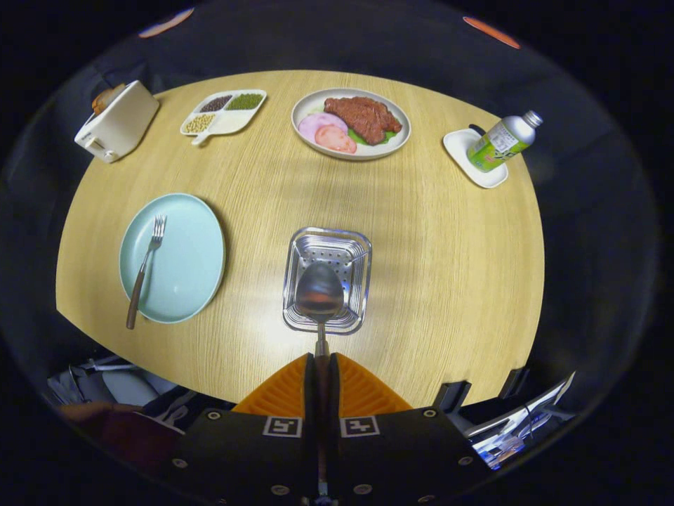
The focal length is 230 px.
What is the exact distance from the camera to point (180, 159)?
0.312 metres

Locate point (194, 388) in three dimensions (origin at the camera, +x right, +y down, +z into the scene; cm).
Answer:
(-22.2, 24.4, 24.7)

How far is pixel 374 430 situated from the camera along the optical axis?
0.054 meters

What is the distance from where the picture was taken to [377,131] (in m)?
0.310

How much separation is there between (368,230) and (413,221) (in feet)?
0.225

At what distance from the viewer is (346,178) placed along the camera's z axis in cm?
32.1

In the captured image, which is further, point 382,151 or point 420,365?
point 382,151

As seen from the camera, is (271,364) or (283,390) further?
(271,364)

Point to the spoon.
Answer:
(319, 291)

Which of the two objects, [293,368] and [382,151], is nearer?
[293,368]

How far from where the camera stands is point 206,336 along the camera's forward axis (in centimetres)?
26.6

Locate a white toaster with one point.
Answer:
[116,121]

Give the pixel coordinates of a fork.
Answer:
[137,294]

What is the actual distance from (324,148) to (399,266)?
21.6 centimetres

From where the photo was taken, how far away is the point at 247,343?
270mm

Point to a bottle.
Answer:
(503, 140)

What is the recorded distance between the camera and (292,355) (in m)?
0.272

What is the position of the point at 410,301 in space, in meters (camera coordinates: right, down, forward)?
(0.099, 0.074, 0.293)

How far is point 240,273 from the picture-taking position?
0.944 feet

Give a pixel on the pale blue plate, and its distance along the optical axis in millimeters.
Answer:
(183, 263), 278 millimeters

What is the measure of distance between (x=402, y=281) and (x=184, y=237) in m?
0.318

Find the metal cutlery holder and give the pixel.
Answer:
(357, 247)

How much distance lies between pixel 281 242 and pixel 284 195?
0.262 feet
